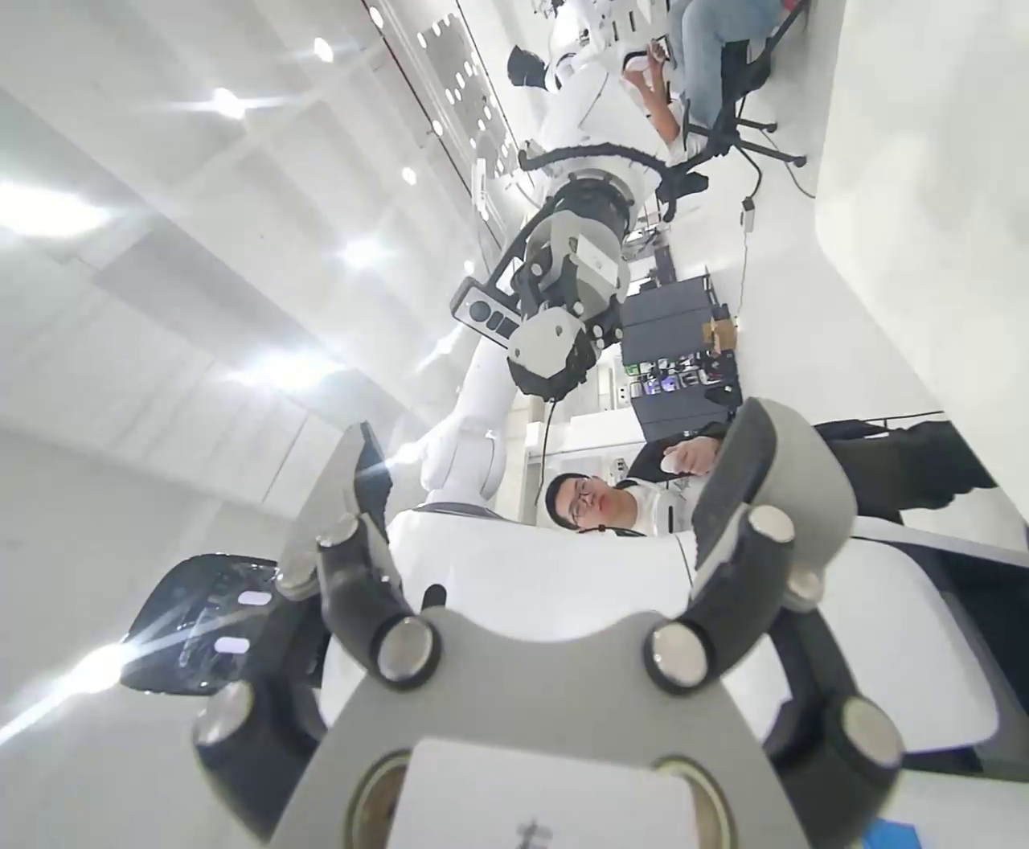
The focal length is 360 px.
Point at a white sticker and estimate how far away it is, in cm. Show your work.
Position in the image: (466, 797)
Edge pixels: (401, 793), (690, 793)
Apparent span = 690 − 401 = 289 px
True span ≈ 3.6 cm
Depth = focal length × true span / apparent span = 360 × 3.6 / 289 = 4.5 cm
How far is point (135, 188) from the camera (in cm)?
331.9
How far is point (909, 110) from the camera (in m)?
0.255
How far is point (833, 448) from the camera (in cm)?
87.0
